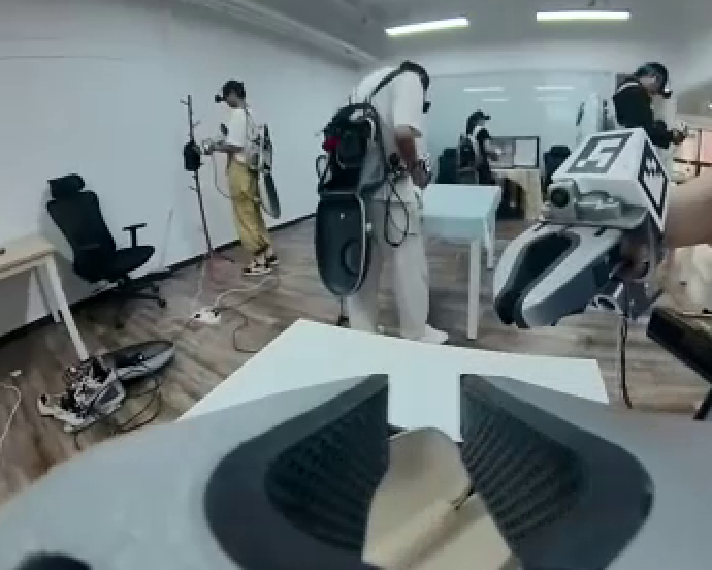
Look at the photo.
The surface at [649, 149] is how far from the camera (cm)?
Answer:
16 centimetres
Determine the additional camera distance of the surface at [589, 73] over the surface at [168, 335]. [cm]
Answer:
103 centimetres
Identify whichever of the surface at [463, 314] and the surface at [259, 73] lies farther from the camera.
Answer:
the surface at [259, 73]
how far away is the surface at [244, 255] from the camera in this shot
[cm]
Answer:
345 centimetres
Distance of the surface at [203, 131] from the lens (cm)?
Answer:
310 centimetres
